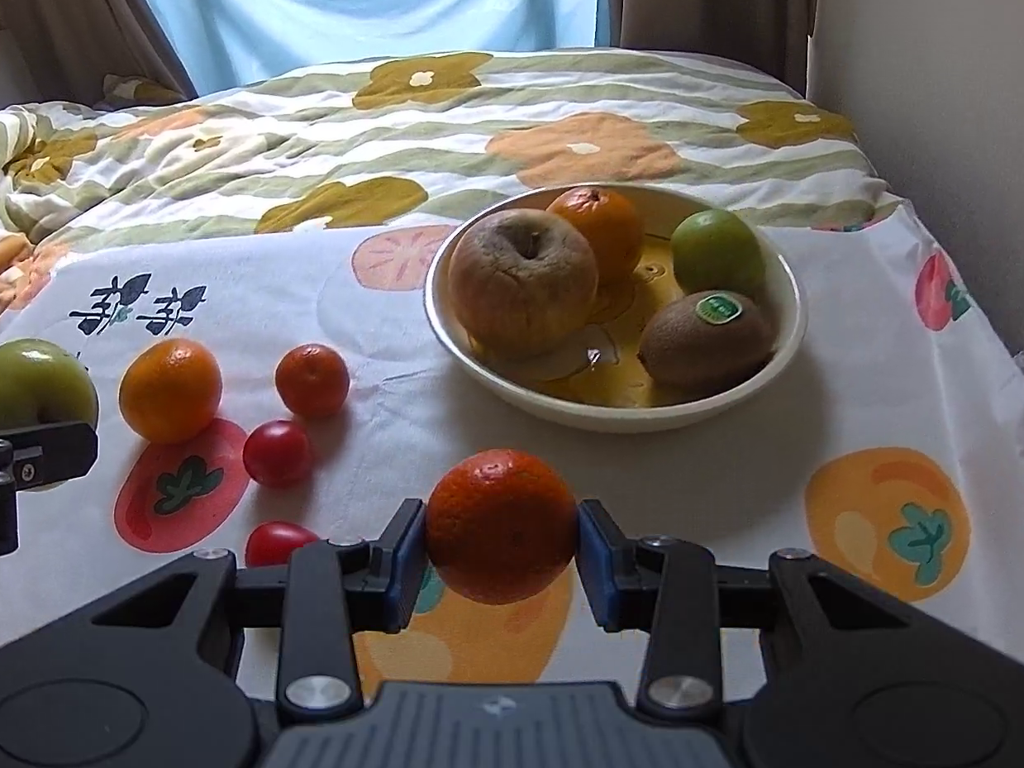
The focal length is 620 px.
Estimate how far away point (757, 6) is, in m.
1.198
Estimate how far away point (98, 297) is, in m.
0.406
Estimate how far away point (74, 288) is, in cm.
41.9
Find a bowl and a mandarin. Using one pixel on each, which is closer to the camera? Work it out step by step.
Bowl: pixel (786, 346), depth ≈ 26.6 cm
Mandarin: pixel (500, 524), depth ≈ 12.5 cm
Depths: 12.5 < 26.6
Closer: mandarin
